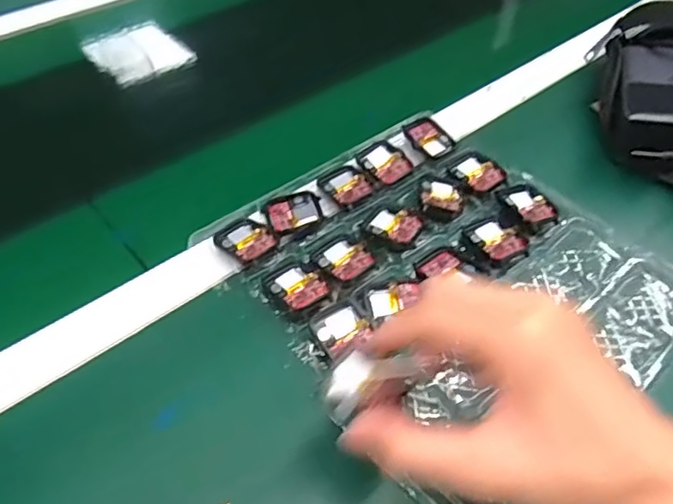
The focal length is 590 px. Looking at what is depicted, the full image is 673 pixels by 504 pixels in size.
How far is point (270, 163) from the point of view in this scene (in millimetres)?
1625

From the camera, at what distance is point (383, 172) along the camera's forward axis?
49.5cm

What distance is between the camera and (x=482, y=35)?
4.793 feet

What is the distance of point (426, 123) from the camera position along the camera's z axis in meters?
0.532

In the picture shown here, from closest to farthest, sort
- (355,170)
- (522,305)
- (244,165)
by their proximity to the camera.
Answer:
(522,305) < (355,170) < (244,165)

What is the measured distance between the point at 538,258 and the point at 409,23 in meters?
1.201

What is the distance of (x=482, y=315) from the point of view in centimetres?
27.0

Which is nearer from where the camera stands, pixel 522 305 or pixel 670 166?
pixel 522 305

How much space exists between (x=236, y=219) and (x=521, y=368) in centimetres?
26.1

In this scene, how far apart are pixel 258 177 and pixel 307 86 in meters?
0.301

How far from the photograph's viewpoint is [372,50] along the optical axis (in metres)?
1.573

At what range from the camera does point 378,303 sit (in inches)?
15.94

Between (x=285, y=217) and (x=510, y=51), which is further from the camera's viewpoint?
(x=510, y=51)

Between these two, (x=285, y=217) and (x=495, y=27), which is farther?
(x=495, y=27)

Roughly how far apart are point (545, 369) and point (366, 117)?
142.4 centimetres

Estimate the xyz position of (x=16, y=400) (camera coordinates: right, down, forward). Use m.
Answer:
(-0.200, 0.093, 0.360)

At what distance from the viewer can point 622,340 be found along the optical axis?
40.3 cm

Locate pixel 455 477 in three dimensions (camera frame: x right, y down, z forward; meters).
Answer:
(0.051, 0.096, 0.254)

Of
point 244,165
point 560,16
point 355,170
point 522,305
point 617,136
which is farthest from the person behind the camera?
point 244,165

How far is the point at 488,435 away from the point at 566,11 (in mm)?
1363

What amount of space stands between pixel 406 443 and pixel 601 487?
7.9 centimetres

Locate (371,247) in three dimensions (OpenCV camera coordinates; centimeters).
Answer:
(2.6, -0.4, 43.8)

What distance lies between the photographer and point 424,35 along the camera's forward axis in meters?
1.500
